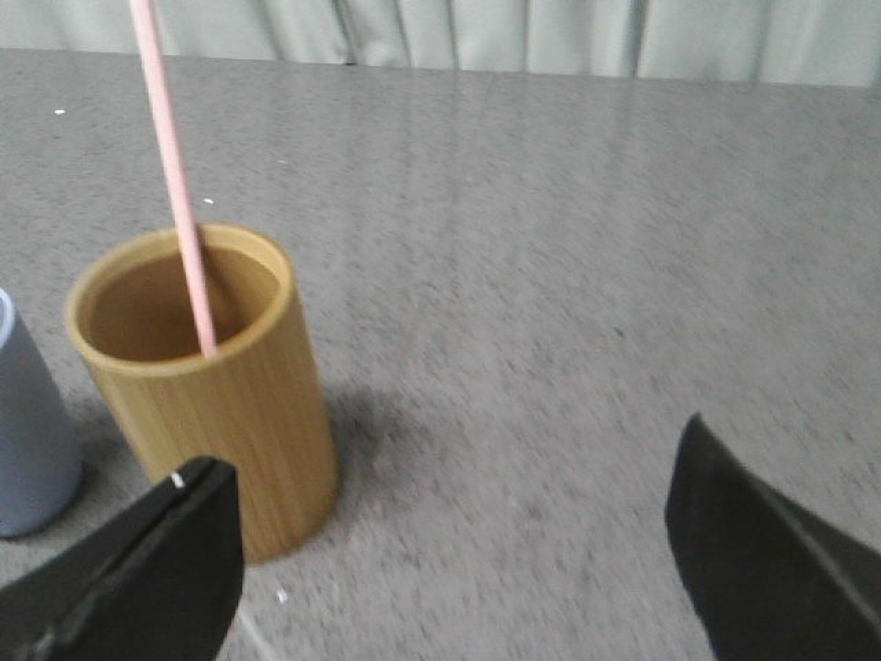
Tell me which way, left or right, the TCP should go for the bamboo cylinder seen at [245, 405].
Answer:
Left.
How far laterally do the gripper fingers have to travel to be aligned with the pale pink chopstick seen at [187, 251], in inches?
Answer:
Left: 4.0 in.
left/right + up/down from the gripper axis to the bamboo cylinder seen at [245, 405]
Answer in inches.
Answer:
Left: 2.9 in and down: 1.8 in.
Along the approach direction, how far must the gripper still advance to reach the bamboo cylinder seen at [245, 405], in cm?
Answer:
12.0 cm.
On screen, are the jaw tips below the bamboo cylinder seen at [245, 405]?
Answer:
Yes.
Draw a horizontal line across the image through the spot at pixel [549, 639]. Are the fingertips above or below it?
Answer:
Above.
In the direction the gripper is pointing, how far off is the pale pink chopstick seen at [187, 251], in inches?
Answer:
6.3 in.
